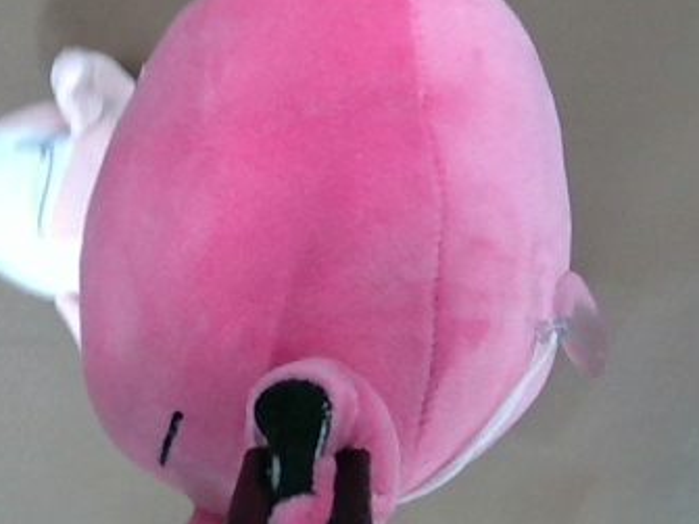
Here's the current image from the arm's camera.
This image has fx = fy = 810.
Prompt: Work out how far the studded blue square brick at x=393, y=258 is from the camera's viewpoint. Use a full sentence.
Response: I can't answer that: there isn't a studded blue square brick in the photo.

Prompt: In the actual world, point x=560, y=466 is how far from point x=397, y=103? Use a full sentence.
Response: The estimated distance from point x=397, y=103 to point x=560, y=466 is 650 mm.

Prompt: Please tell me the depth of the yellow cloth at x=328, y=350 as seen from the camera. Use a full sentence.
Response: The camera can't see the yellow cloth from here.

